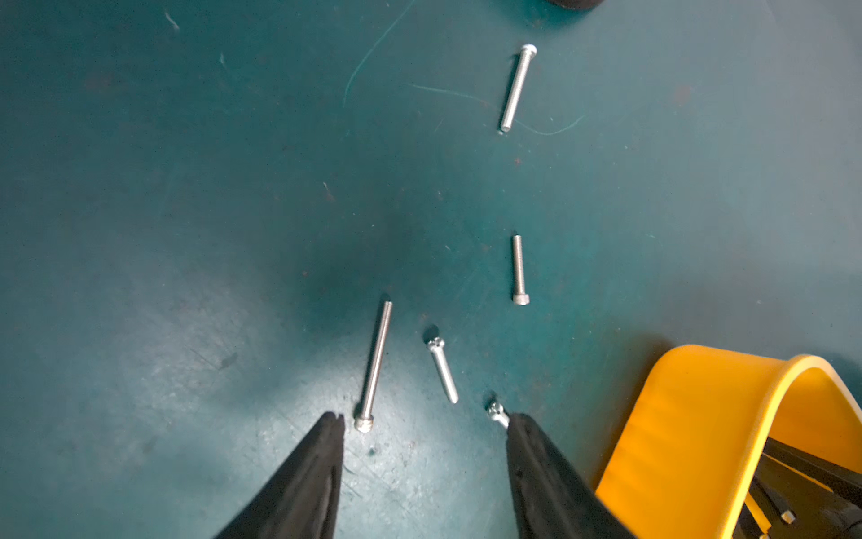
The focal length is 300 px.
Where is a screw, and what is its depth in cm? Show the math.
Pixel: (528, 51)
Endpoints: (501, 130), (531, 44)
Size in pixels = √((531 − 501)² + (130 − 44)²) = 91 px
Real size ≈ 4.6 cm
Distance = focal length × real size / size in pixels = 300 × 4.6 / 91 = 15.2 cm
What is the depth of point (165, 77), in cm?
10.9
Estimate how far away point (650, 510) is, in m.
0.16
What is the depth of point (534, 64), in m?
0.16
